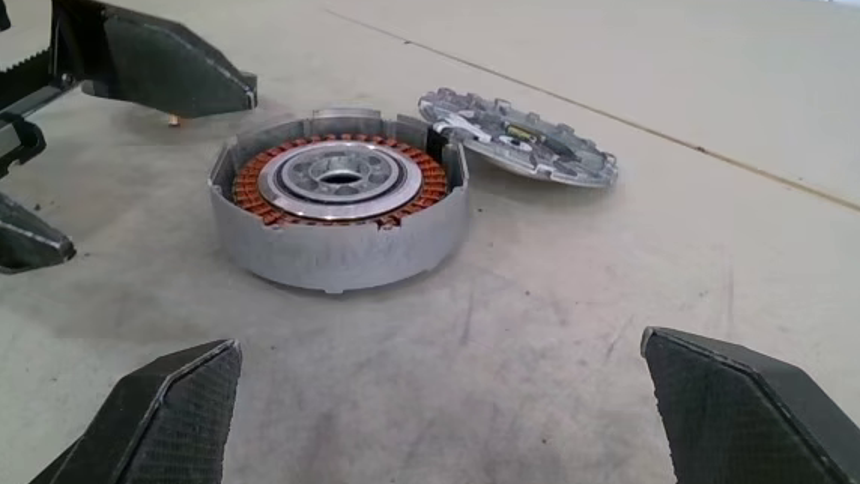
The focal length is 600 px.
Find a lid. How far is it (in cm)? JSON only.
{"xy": [517, 130], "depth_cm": 23.9}
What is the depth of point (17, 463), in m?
0.13
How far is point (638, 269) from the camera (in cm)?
19.9
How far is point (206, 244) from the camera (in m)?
0.20
